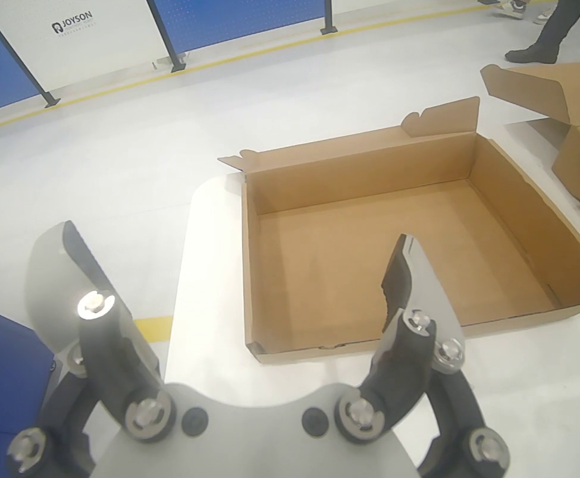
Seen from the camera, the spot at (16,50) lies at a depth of 2.202 m.
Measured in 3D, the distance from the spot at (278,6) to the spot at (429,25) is 1.355 m.
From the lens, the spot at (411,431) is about 0.256 m away.
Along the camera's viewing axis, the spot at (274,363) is 0.298 m out.
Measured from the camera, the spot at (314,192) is 0.406 m away.
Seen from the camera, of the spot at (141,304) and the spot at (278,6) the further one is the spot at (278,6).
